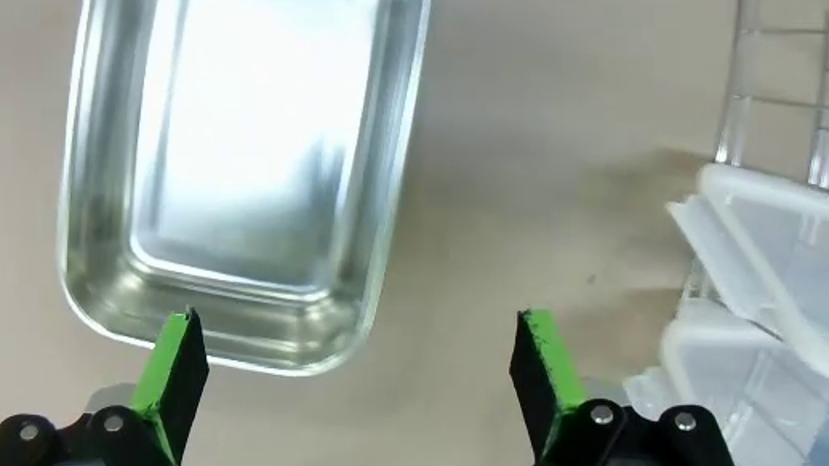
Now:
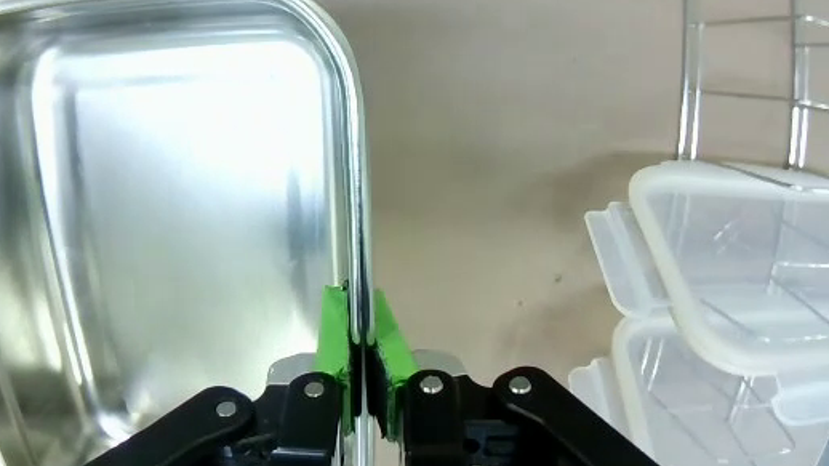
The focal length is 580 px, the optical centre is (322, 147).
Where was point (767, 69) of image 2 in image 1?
[803, 86]
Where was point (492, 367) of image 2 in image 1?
hidden
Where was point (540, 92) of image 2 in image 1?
[599, 74]
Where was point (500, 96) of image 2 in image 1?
[559, 73]
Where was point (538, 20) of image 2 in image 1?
out of view
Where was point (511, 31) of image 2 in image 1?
[578, 3]
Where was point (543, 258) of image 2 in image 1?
[579, 258]
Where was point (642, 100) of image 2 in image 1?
[694, 98]
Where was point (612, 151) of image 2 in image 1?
[660, 148]
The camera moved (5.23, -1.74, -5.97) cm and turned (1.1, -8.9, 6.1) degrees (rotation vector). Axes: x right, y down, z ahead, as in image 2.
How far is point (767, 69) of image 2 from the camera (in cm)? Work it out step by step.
Same point in image 1: (803, 86)
Lens distortion: too large to triangulate
Estimated depth: about 27.4 cm
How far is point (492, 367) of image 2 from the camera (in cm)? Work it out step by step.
Same point in image 1: hidden, so can't triangulate
Estimated depth: about 31.9 cm
